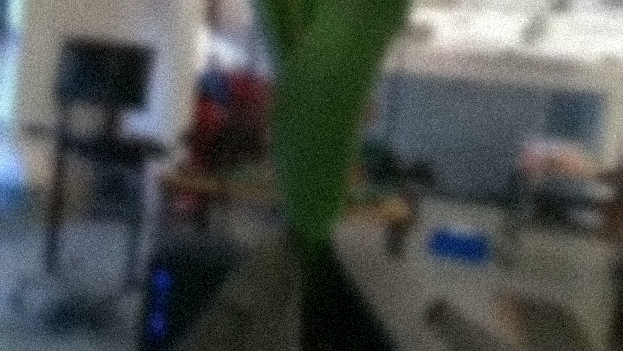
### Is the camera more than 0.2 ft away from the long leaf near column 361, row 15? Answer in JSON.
{"estimate": true}

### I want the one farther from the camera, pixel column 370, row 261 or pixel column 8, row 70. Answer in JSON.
{"estimate": "pixel column 8, row 70"}

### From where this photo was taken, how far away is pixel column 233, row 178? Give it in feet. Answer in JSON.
{"estimate_ft": 10.7}

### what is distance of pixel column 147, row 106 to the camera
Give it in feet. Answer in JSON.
{"estimate_ft": 10.3}

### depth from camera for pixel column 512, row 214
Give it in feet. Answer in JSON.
{"estimate_ft": 16.3}

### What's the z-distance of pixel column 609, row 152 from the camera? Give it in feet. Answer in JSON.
{"estimate_ft": 16.1}

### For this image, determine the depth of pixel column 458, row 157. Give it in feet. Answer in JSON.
{"estimate_ft": 16.4}

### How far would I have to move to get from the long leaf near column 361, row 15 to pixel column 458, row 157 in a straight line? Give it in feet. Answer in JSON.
{"estimate_ft": 16.5}

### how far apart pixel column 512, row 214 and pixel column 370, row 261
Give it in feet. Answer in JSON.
{"estimate_ft": 16.8}

